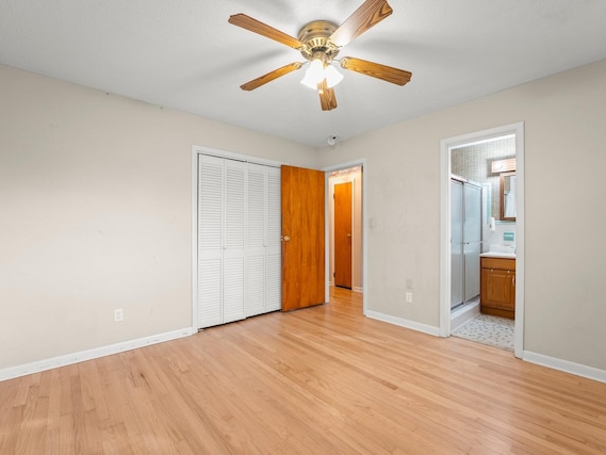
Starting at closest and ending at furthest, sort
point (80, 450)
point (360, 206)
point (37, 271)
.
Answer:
point (80, 450), point (37, 271), point (360, 206)

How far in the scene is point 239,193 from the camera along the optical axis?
12.1 feet

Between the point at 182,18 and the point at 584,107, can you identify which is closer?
the point at 182,18

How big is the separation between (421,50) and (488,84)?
0.95m

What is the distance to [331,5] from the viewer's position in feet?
5.41

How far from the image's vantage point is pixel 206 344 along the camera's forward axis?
2.95 m

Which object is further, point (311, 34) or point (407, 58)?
point (407, 58)

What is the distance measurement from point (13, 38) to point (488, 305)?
542 centimetres

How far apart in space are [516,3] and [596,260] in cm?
197

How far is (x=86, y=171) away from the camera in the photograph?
2.67 m

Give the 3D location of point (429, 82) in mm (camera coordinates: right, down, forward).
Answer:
(1135, -1290, 2488)

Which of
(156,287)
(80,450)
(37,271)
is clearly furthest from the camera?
(156,287)

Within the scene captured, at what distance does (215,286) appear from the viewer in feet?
11.4

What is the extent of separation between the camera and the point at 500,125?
2.64 meters

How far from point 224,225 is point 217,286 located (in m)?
0.75

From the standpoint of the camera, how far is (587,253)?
2.18 meters

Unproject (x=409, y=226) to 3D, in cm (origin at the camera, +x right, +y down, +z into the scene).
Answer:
(129, -1, 336)

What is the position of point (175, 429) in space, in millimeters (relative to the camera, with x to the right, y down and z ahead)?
(-751, 1197, 1707)

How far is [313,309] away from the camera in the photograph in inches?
166

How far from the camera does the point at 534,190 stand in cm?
244

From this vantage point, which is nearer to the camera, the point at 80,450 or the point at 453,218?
the point at 80,450

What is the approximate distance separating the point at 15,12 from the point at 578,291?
4.38 meters

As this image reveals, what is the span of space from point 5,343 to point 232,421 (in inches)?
78.6
